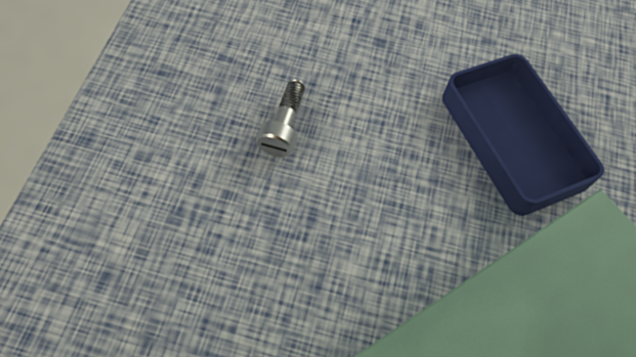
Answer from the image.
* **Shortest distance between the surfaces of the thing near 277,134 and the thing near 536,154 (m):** 0.074
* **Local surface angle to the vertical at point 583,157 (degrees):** 0
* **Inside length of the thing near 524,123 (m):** 0.078
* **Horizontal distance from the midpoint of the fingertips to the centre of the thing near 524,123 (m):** 0.174
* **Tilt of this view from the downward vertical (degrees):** 29
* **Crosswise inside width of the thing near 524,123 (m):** 0.044
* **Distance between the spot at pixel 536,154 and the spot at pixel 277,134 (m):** 0.135
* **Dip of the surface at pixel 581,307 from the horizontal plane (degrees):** 0
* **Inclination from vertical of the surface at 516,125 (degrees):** 90
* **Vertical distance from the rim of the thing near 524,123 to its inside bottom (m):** 0.013
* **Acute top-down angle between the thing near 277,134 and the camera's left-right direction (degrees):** 74
